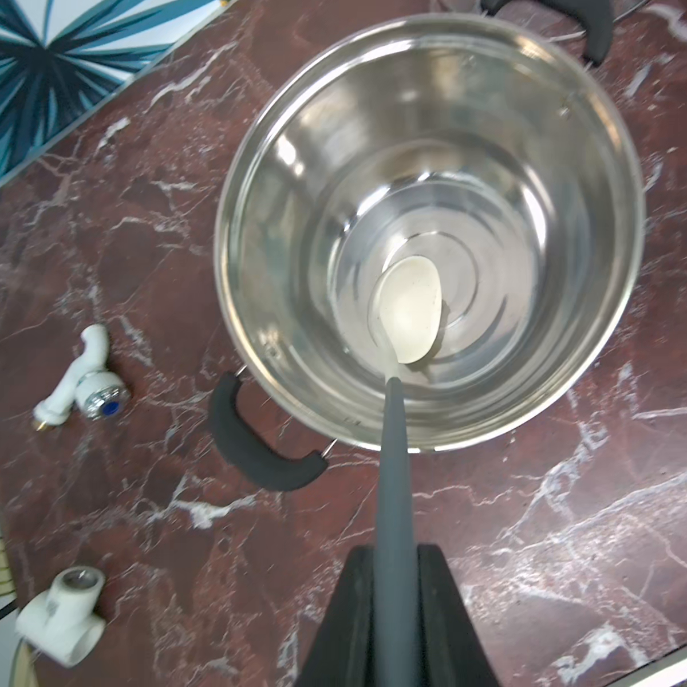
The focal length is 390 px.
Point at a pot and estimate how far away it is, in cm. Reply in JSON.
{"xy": [445, 144], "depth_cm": 31.6}
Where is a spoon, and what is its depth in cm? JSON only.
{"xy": [407, 306], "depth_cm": 29.5}
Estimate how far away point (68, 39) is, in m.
0.42
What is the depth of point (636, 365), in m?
0.31
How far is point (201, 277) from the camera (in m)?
0.40
